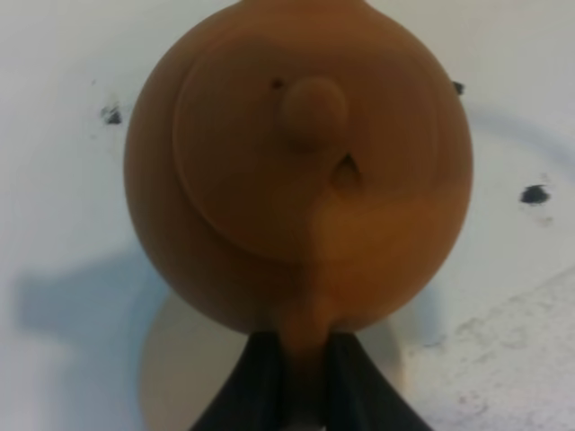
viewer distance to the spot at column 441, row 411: 9 inches
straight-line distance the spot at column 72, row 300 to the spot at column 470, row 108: 8 inches
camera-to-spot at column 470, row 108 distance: 10 inches
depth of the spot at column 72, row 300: 10 inches
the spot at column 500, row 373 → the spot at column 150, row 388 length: 6 inches
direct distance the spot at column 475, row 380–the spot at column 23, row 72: 10 inches
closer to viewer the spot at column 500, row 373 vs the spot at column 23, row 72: The spot at column 500, row 373
